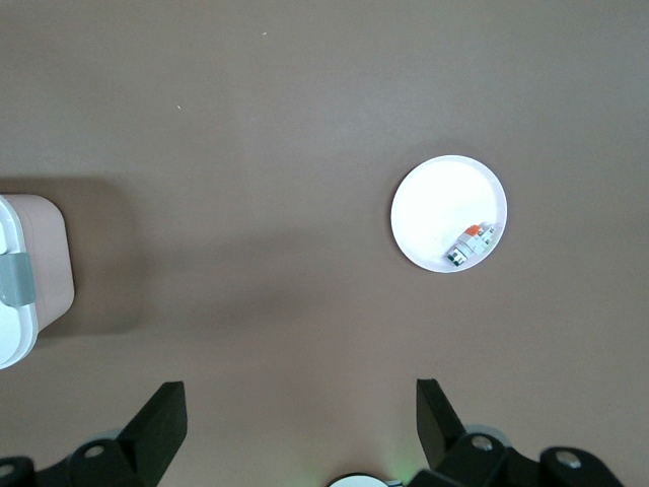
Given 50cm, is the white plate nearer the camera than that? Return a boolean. False
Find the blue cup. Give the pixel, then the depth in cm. I don't see a blue cup.
